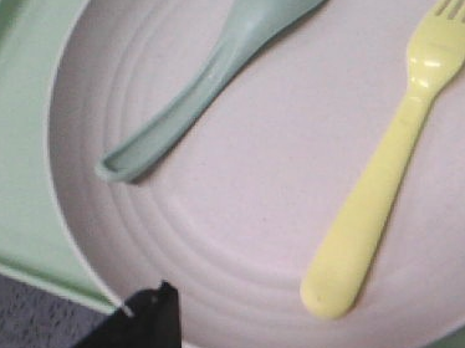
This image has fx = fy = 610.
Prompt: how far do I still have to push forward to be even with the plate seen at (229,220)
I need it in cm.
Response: 13.9 centimeters

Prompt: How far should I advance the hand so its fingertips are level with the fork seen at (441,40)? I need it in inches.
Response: 6.9 inches

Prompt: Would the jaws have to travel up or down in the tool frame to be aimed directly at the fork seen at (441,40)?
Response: up

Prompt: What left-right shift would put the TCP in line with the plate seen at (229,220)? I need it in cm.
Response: left: 4.4 centimeters

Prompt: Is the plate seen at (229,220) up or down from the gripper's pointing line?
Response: down

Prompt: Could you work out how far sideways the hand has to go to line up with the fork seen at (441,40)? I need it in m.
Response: right: 0.048 meters

